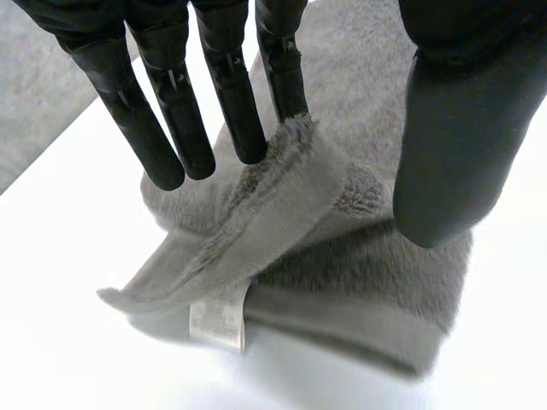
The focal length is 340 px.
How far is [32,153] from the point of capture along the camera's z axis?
0.553 m

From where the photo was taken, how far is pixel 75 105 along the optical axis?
0.598 meters

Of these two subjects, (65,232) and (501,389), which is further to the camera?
(65,232)

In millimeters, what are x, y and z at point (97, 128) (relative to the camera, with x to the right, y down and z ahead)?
(-273, -122, 512)

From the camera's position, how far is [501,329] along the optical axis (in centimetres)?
20.9

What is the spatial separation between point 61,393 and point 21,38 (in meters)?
0.545

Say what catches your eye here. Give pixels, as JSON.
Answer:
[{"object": "small label", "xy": [215, 323]}]

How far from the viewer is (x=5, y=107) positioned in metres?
0.517

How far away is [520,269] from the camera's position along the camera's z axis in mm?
226

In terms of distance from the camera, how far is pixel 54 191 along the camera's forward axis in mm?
437

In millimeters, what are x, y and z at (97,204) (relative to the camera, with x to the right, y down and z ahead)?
(-198, -4, 375)

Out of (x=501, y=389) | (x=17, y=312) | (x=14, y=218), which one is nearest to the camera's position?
(x=501, y=389)

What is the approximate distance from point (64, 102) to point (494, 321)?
67.9cm

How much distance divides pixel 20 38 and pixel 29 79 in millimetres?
60

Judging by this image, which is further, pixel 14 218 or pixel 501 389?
pixel 14 218

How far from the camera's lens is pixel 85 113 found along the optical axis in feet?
1.925

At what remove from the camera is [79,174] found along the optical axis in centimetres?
43.6
